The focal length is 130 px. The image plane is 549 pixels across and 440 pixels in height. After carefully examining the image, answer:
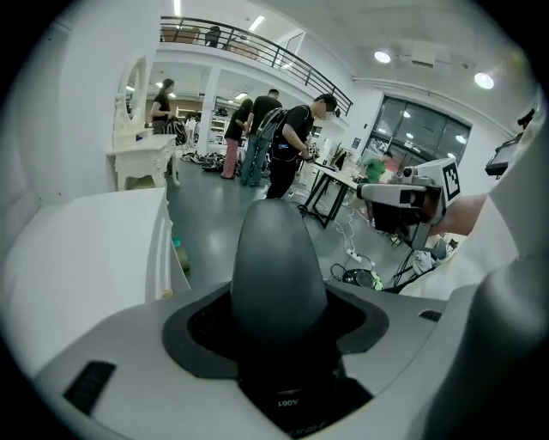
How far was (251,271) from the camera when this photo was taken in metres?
0.080

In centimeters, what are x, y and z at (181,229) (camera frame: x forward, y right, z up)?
(108.8, -90.2, -9.8)

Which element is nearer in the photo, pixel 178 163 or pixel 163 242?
pixel 163 242

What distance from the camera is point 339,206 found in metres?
1.960

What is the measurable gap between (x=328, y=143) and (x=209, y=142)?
454.6 cm

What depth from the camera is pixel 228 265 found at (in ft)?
3.206

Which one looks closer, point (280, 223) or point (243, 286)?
point (243, 286)

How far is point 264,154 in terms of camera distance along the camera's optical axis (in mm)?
2073

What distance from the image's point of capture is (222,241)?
114.1 cm

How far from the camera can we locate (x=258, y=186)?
241.3 cm

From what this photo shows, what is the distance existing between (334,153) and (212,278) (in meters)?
5.932

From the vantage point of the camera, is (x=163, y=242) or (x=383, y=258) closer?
(x=163, y=242)

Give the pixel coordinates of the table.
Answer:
(87, 250)

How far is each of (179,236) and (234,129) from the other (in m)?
1.815

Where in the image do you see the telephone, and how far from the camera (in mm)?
(277, 266), 80 mm

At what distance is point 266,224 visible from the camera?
0.103m

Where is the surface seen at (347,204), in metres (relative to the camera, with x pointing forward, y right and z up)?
(2.959, 1.802, 0.366)

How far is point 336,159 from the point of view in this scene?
4.877m
